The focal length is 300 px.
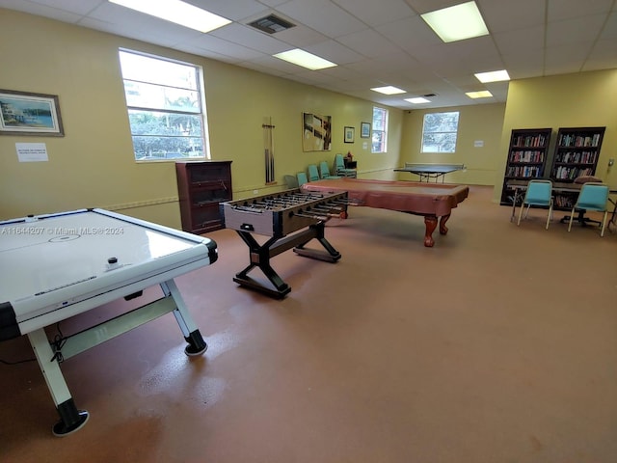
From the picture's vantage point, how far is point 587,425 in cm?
147

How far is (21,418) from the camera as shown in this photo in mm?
1541

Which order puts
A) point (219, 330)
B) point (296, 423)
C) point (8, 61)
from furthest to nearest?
point (8, 61), point (219, 330), point (296, 423)

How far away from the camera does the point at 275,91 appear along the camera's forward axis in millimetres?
5996

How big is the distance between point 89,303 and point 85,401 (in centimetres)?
72

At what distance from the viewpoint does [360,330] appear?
226 centimetres

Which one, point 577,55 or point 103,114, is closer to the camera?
point 103,114

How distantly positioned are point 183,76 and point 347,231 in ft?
11.5

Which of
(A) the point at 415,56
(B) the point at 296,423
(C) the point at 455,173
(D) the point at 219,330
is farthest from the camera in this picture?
(C) the point at 455,173

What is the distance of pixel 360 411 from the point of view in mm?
1563

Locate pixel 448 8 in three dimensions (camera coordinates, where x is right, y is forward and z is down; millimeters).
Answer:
(1468, 3141, -2336)

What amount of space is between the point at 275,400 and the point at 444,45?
4820 millimetres

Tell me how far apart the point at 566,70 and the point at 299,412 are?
7.47 m

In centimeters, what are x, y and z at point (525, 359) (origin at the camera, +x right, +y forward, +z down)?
(140, 194, 83)

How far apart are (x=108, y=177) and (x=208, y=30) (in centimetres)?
222

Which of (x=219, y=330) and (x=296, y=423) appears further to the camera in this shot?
(x=219, y=330)

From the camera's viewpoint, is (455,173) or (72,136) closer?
(72,136)

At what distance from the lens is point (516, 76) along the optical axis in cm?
602

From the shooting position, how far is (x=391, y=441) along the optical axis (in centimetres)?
140

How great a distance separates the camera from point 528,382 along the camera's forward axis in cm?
175

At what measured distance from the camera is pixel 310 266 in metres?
3.49

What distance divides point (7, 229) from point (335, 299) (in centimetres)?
262

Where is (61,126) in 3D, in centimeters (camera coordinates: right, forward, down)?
(-282, 343, -119)
